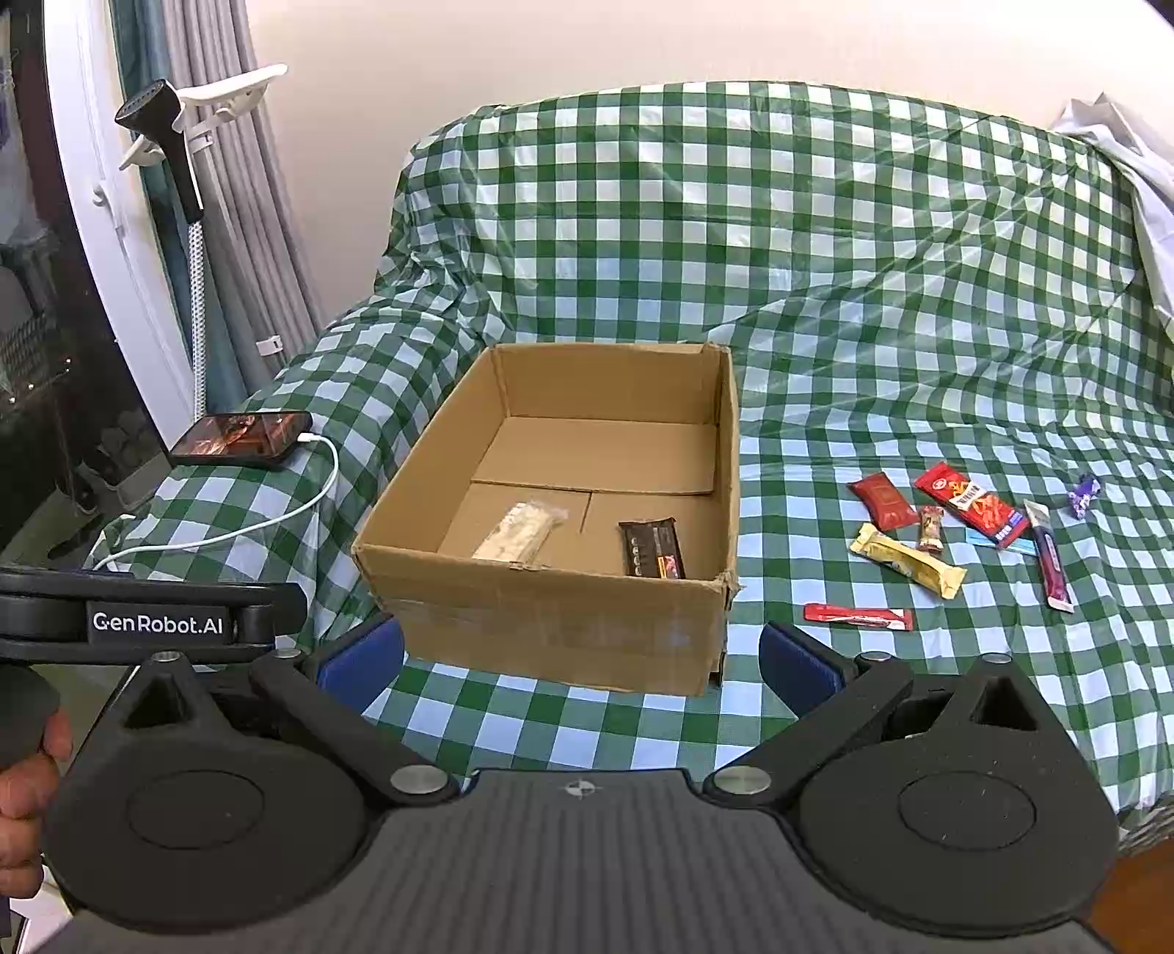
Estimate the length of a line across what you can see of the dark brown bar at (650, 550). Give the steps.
True size ~ 4.7 cm
Opposite edges: (625, 555), (678, 545)
Size in pixels = sqrt((678 - 625)**2 + (555 - 545)**2) = 54 px
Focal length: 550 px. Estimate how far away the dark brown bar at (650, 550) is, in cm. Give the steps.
Depth = focal length * true size / size in pixels = 550 * 4.7 / 54 = 47.9 cm
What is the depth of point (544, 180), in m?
0.69
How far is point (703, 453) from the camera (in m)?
0.59
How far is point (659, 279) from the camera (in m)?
0.71
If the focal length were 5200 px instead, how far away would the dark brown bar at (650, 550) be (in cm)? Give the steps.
Depth = focal length * true size / size in pixels = 5200 * 4.7 / 54 = 452.6 cm
